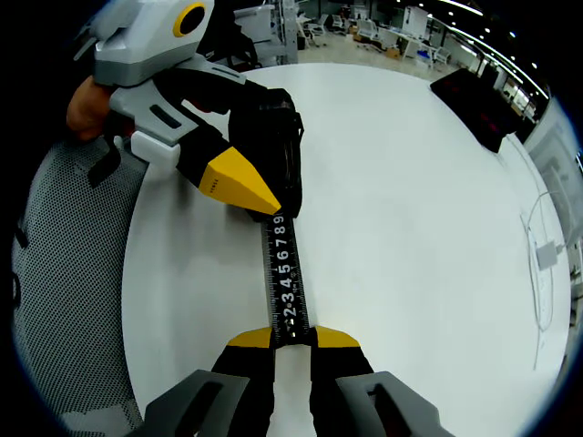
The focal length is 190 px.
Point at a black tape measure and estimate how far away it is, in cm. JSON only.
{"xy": [290, 323], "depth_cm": 10.7}
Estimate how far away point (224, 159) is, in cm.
10.1
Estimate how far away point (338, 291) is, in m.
0.136
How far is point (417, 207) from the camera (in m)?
0.160
